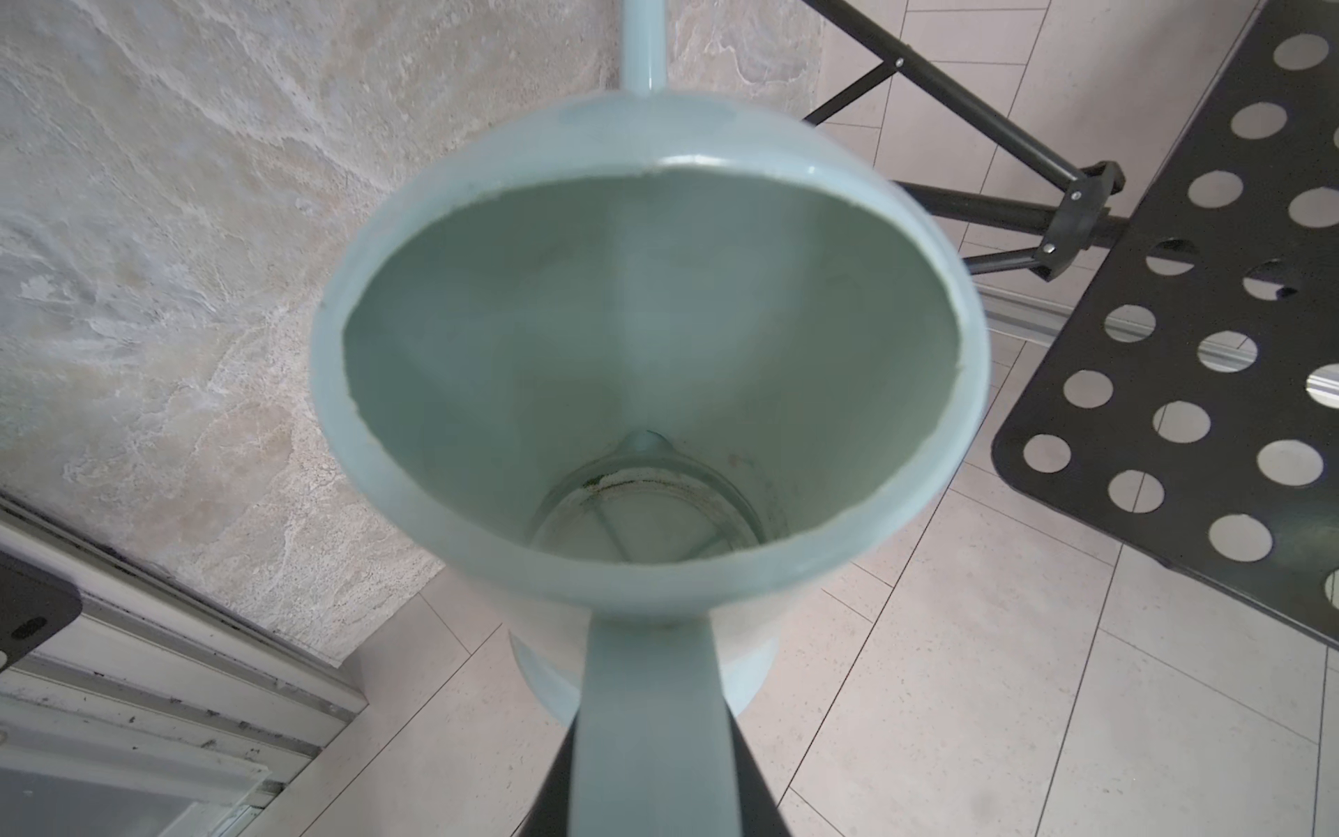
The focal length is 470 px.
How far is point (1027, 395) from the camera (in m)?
0.302
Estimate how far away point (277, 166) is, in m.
0.220
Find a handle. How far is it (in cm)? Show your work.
Position in the image: (653, 762)
Opposite edges: (577, 727), (729, 727)
Span in the image = 729 - 577 = 152 px
True span ≈ 1.8 cm
Distance = focal length × true span / span in the image = 470 × 1.8 / 152 = 5.6 cm
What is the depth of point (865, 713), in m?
0.350
